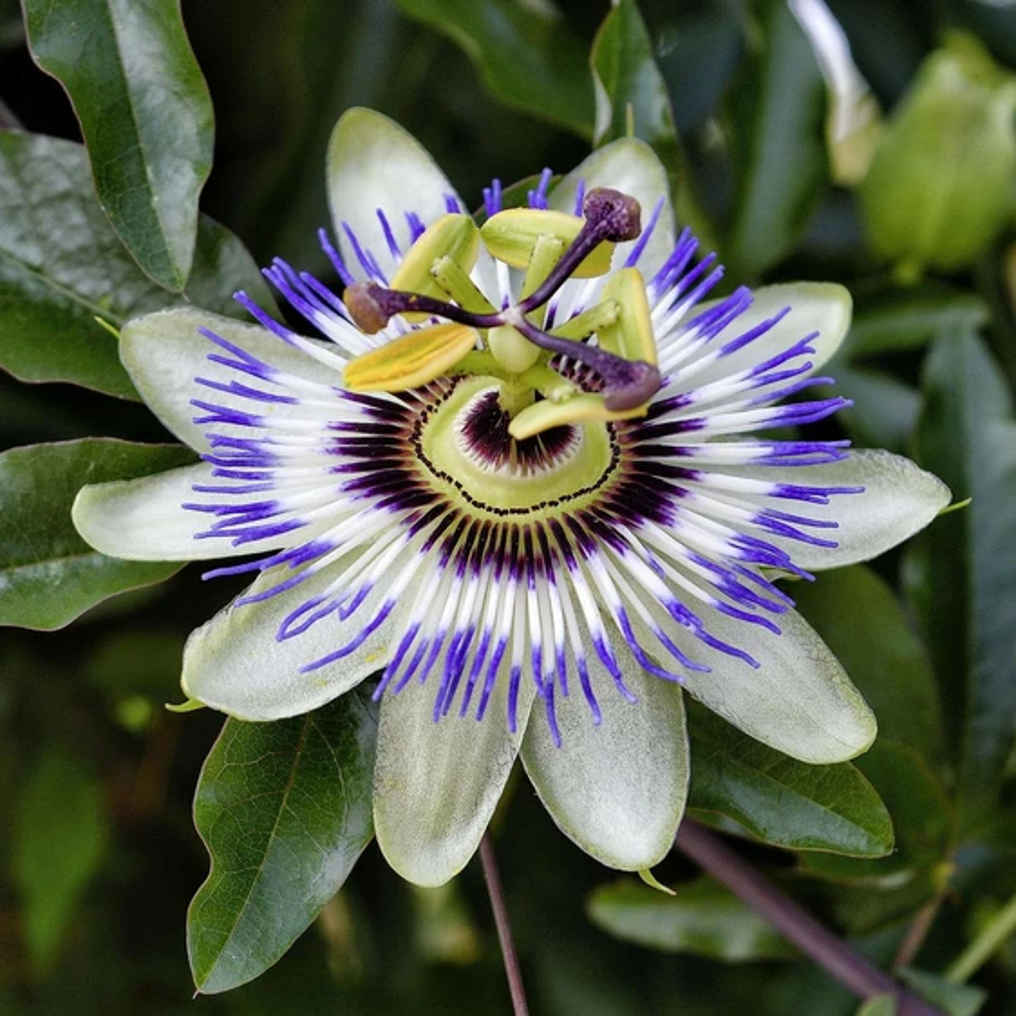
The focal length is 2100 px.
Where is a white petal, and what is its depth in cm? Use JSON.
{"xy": [275, 666], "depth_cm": 19.3}
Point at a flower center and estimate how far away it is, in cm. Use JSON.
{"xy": [517, 315], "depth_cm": 18.7}
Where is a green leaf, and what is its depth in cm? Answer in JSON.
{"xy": [279, 834], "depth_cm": 19.5}
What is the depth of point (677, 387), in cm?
20.2
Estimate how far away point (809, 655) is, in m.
0.197
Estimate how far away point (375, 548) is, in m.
0.199
